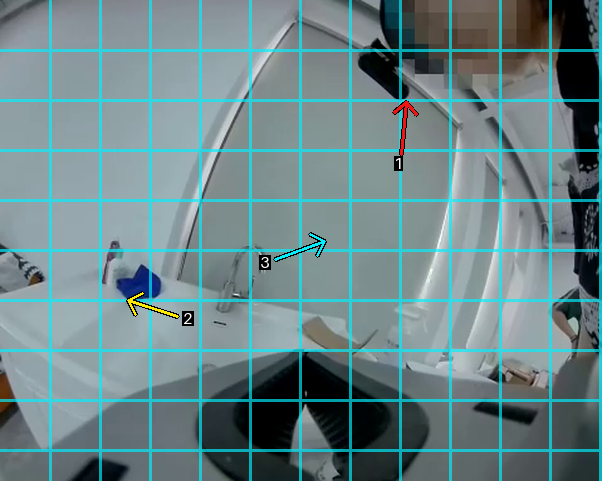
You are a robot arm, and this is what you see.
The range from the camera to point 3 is 98 centimetres.
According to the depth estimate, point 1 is 114 centimetres from the camera.
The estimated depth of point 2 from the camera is 45 centimetres.
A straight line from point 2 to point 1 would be 191 centimetres long.
